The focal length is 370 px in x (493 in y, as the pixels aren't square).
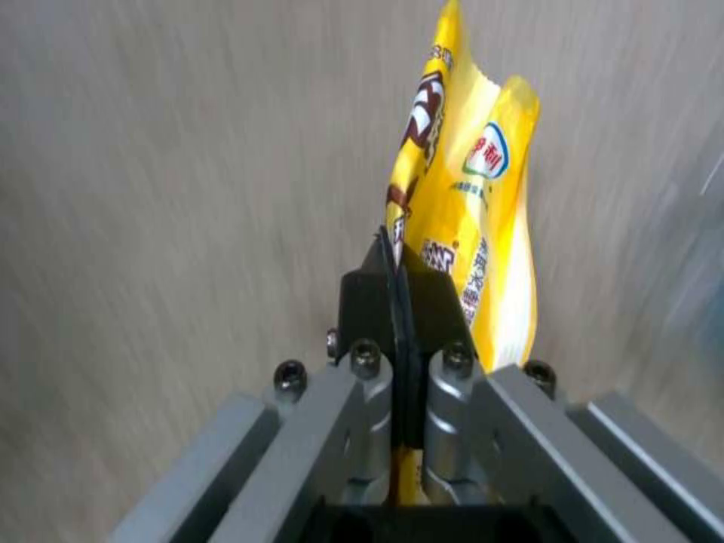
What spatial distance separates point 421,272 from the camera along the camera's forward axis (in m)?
0.12

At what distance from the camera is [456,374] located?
0.09 m

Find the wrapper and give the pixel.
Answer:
[467,204]

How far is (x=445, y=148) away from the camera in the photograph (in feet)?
0.45

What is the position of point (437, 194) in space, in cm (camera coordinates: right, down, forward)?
(2.9, -2.3, 13.7)

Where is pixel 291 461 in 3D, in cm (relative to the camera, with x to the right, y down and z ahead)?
(-1.2, 2.4, 6.4)

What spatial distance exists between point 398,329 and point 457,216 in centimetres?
5.1

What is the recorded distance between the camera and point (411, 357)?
0.324 ft

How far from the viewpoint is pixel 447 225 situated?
0.14 metres

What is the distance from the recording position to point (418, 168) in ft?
0.42

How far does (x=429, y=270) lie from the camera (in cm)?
12.0

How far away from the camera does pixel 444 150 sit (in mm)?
137
